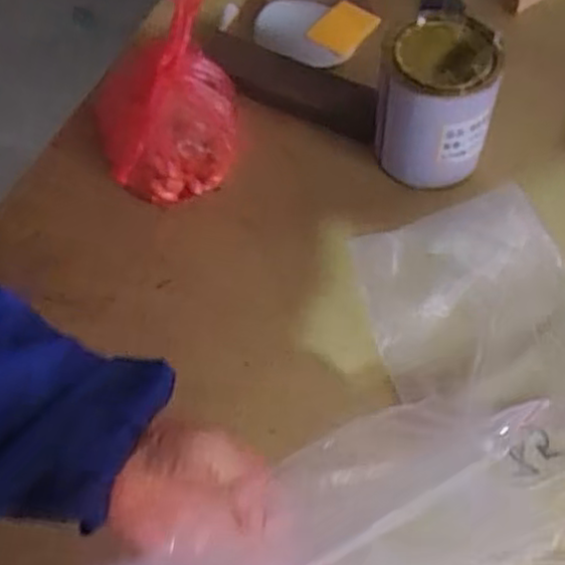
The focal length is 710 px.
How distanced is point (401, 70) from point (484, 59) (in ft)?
0.229

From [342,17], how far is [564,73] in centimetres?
25.8

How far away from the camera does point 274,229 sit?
661 mm

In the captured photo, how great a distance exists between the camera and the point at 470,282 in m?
0.601

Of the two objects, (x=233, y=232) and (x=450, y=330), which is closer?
(x=450, y=330)

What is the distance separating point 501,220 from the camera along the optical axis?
0.630 m

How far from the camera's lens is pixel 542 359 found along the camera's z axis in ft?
1.904

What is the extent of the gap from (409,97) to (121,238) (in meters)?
0.284

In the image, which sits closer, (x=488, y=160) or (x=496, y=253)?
(x=496, y=253)

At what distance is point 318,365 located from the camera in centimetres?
59.4

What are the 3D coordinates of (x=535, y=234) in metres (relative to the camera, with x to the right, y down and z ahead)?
(0.229, -0.044, 0.628)

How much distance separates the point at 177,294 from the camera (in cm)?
63.5

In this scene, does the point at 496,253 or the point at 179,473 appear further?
the point at 496,253

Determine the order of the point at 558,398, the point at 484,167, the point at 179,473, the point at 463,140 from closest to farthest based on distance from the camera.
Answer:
the point at 179,473 → the point at 558,398 → the point at 463,140 → the point at 484,167

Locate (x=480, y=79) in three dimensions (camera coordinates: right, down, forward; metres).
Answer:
(0.165, -0.169, 0.581)

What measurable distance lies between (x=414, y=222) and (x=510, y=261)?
9.3cm

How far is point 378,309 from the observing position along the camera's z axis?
60.6 cm

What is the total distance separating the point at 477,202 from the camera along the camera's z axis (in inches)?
24.82

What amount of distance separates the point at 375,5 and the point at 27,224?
465 millimetres

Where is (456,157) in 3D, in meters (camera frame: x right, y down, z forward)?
(0.158, -0.114, 0.638)

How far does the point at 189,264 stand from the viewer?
2.122 feet

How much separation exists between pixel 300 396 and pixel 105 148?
1.048 feet

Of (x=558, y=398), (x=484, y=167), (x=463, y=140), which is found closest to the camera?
(x=558, y=398)
